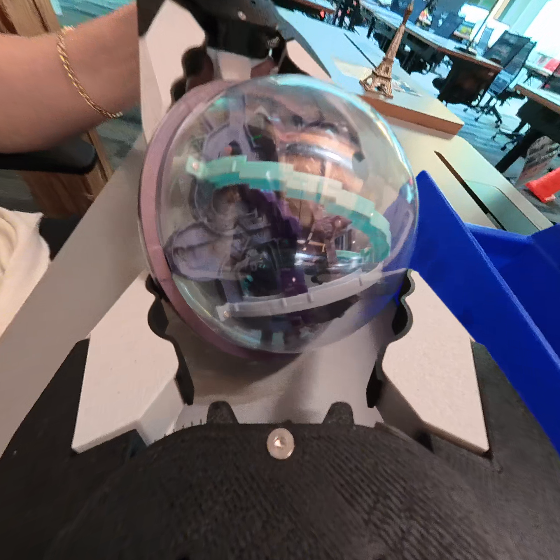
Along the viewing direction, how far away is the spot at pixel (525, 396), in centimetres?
It's about 12.7 centimetres away.
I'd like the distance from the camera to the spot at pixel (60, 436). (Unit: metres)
Somewhere near 0.054 metres.
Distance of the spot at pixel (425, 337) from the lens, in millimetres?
I'd estimate 80 millimetres.
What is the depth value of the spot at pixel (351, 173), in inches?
Maybe 4.0 inches.
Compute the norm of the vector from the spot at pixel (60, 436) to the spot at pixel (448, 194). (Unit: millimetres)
567 millimetres or so.
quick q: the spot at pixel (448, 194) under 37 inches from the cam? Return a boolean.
true
